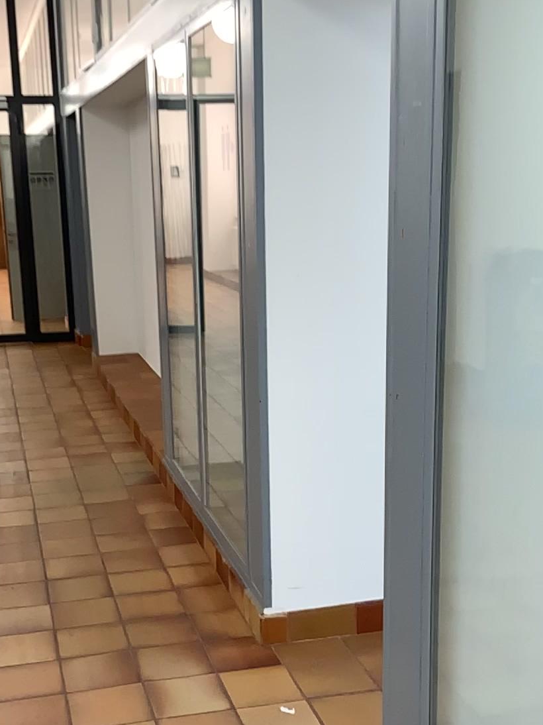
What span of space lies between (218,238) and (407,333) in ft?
7.27

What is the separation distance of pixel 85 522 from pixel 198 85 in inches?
77.9

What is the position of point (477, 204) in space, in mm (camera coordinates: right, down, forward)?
(430, -329, 2263)

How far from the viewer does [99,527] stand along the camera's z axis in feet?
15.5

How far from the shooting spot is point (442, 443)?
234 centimetres

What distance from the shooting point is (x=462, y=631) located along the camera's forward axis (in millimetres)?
2436

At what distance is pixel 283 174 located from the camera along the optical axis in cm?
342

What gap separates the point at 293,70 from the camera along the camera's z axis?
338 cm

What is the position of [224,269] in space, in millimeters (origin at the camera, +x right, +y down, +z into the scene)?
(-191, -371, 4260)

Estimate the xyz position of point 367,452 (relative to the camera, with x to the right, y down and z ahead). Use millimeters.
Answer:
(325, 305, 3562)

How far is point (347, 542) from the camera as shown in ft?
11.9

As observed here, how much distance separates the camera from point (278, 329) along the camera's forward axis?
138 inches

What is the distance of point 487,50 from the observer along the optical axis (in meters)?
2.21

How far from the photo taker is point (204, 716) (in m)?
3.08
